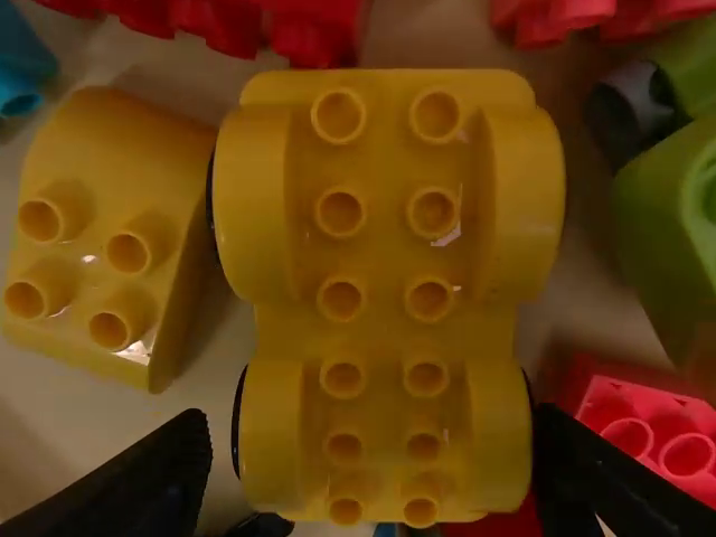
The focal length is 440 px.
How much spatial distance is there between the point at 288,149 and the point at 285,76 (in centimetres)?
1.6

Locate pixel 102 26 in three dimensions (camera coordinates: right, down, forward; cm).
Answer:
(-5.6, -5.2, 9.1)

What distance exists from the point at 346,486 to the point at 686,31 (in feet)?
0.339

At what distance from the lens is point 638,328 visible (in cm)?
10.8

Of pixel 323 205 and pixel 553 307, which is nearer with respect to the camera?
pixel 323 205

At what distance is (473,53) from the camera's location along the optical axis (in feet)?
0.302

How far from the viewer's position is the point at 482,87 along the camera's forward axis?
2.97 inches

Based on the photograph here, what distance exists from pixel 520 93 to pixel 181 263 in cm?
7.1

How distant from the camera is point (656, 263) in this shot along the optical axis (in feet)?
0.226

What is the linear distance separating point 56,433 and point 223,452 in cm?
4.6

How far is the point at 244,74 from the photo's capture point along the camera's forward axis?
93 millimetres

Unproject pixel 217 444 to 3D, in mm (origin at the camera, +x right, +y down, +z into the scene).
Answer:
(-41, 47, 120)

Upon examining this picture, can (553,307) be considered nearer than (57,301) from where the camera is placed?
No

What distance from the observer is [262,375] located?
8.2cm

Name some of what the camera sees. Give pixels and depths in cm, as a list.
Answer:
- pink-red brick (655,430): 10.3 cm
- yellow sloped block (95,239): 8.2 cm

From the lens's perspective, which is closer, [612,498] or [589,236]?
[612,498]

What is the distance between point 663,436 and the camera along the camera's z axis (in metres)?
0.103

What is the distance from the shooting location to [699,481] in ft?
0.351
